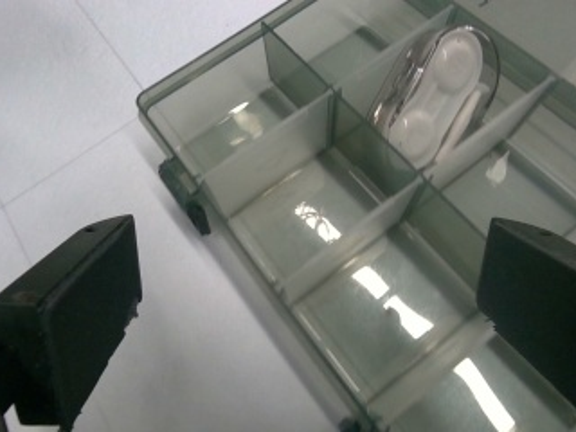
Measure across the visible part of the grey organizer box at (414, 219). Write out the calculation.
True span ≈ 13.5 cm
Edge pixels: (294, 319), (573, 88)
Span in pixels = √((573 - 294)² + (319 - 88)²) = 362 px
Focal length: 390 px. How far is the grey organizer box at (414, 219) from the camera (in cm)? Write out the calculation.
Depth = focal length × true span / span in pixels = 390 × 13.5 / 362 = 14.5 cm
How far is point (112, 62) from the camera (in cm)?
22.2
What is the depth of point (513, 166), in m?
0.173
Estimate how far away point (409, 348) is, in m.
0.152
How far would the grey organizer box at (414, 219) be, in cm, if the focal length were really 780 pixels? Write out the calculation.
Depth = focal length × true span / span in pixels = 780 × 13.5 / 362 = 29.1 cm
